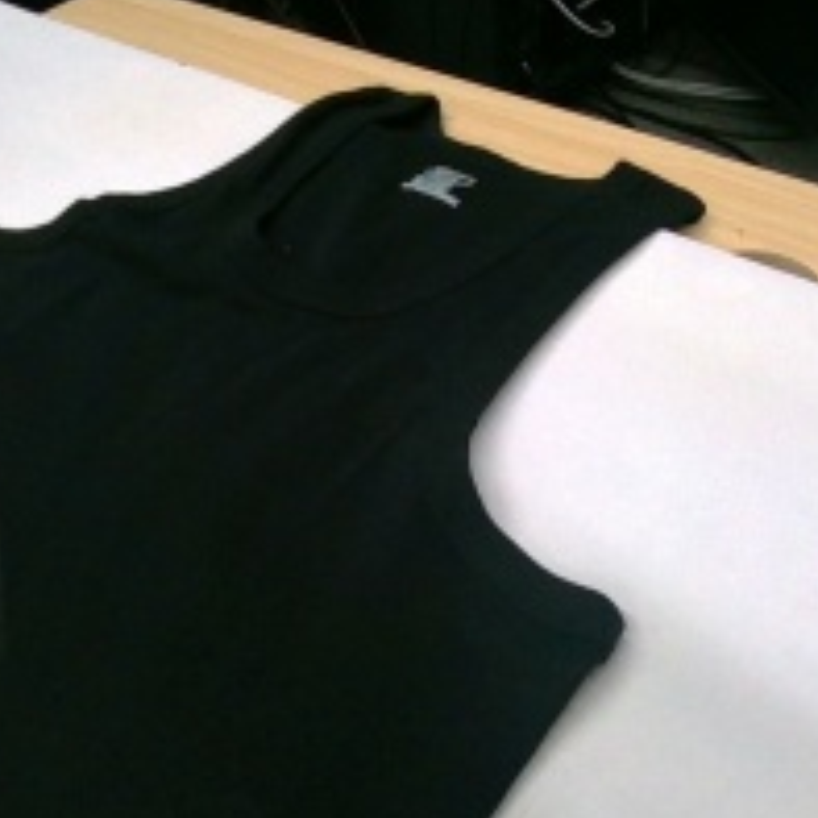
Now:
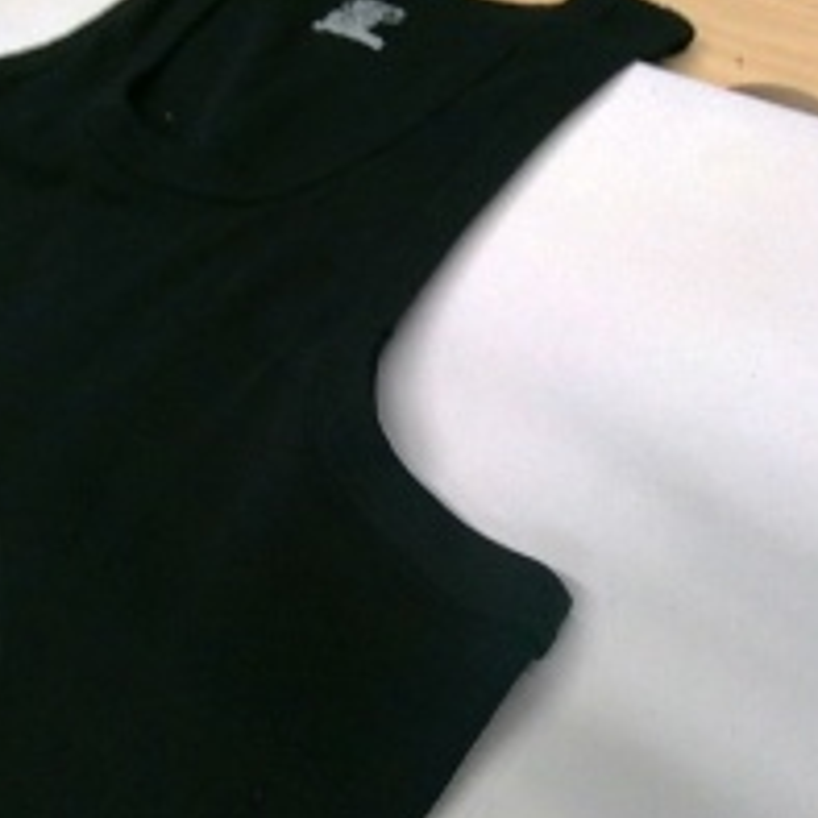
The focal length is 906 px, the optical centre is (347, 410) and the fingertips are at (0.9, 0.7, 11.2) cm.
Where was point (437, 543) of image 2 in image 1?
[518, 576]
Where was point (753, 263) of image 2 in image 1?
[757, 385]
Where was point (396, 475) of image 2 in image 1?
[485, 526]
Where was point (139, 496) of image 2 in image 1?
[279, 535]
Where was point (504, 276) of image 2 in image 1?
[563, 385]
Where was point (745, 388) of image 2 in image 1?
[754, 477]
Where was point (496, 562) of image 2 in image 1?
[561, 590]
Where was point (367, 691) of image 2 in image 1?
[464, 682]
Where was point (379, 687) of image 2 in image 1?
[474, 679]
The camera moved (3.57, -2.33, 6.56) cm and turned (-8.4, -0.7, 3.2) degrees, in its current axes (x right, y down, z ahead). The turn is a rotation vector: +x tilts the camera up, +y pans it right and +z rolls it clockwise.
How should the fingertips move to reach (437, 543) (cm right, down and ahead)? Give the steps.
Same point in image 1: (518, 576)
Lens distortion: small
Without the rotation = (518, 576) rotated by (8.4, 0.7, -3.2) degrees = (532, 432)
Disparity in y = 432 − 543 = -111 px
Pixels from centre = 432 − 410 = 22 px
Depth = (focal length × move down − pixels from centre × move ahead) / disparity = (906 × (-2.33) − 22 × 6.56) / (-111) = (-2110.98 − 144.32) / (-111) = -2255.3 / (-111) = 20.3 cm
Right of the camera = (x − centre x) × depth / focal length = (437 − 347) × 20.3 / 906 = 2.0 cm
Down from the camera = (y − centre y) × depth / focal length = (543 − 410) × 20.3 / 906 = 3.0 cm
From the fingertips = (right, down, depth) − fingertips = (2.0, 3.0, 20.3) − (0.9, 0.7, 11.2) = (1.1, 2.3, 9.1) cm
Between the fingers? no
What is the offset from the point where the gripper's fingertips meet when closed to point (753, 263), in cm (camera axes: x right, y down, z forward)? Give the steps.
Same point in image 1: (757, 385)
Lens distortion: small
Without the rotation = (757, 385) rotated by (8.4, 0.7, -3.2) degrees = (772, 226)
Disparity in y = 226 − 263 = -37 px
Pixels from centre = 226 − 410 = -184 px
Depth = (focal length × move down − pixels from centre × move ahead) / disparity = (906 × (-2.33) − (-184) × 6.56) / (-37) = (-2110.98 − (-1207.04)) / (-37) = -903.94 / (-37) = 24.4 cm
Right of the camera = (x − centre x) × depth / focal length = (753 − 347) × 24.4 / 906 = 10.9 cm
Down from the camera = (y − centre y) × depth / focal length = (263 − 410) × 24.4 / 906 = -4.0 cm
From the fingertips = (right, down, depth) − fingertips = (10.9, -4.0, 24.4) − (0.9, 0.7, 11.2) = (10.0, -4.7, 13.2) cm
Between the fingers? no
